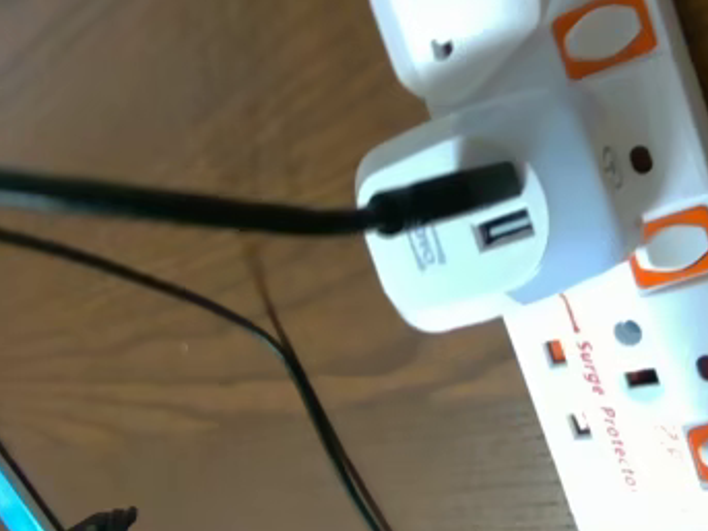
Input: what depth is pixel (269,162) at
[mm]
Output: roughly 270 mm
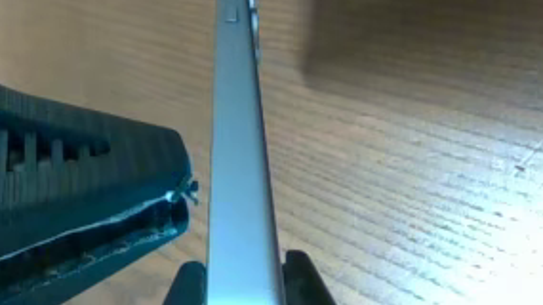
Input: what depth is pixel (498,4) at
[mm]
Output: roughly 177 mm
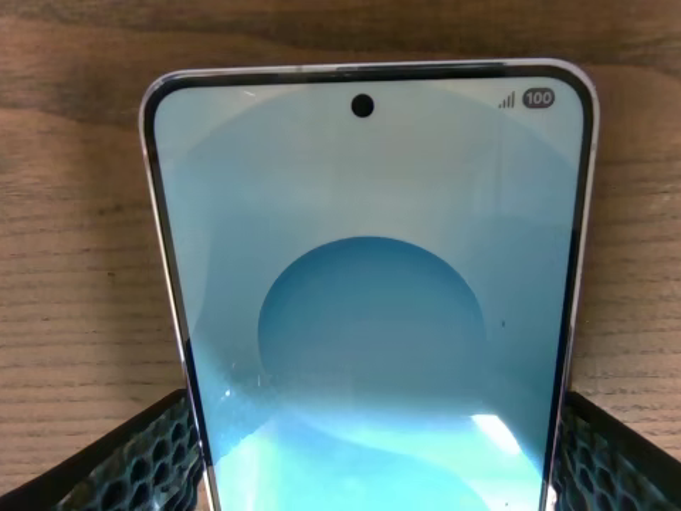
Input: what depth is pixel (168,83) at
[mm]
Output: roughly 76 mm
